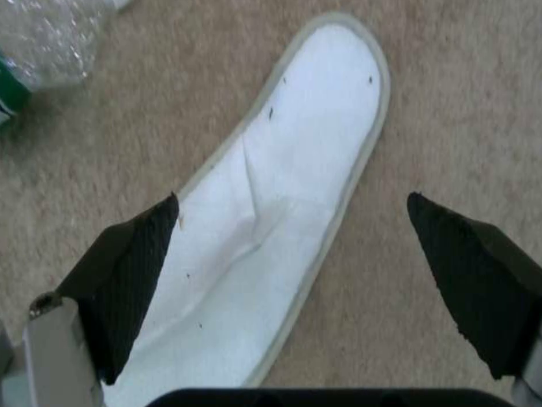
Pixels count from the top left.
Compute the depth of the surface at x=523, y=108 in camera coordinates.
~21.0 centimetres
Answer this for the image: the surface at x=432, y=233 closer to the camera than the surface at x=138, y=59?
Yes
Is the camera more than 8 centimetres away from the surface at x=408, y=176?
Yes
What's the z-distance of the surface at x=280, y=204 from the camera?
~17.8 centimetres
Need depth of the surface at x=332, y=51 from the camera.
~19.1 centimetres
